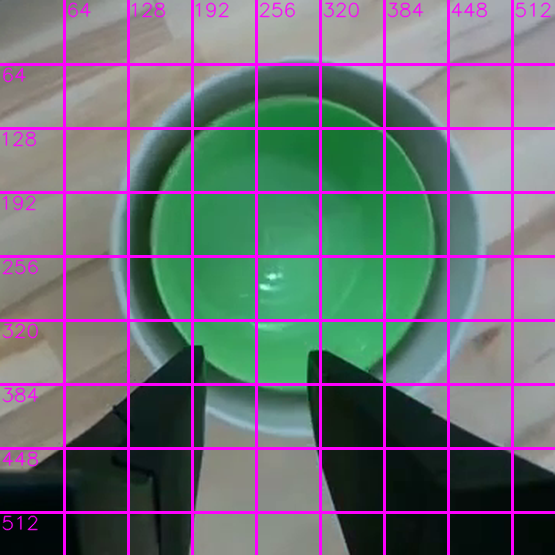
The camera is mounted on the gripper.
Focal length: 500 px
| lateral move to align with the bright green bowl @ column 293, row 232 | Right 30 mm. |
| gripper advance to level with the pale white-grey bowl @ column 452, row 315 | 96 mm. |
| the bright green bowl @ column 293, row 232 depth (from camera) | 254 mm. |
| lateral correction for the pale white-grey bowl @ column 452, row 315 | Right 90 mm. |
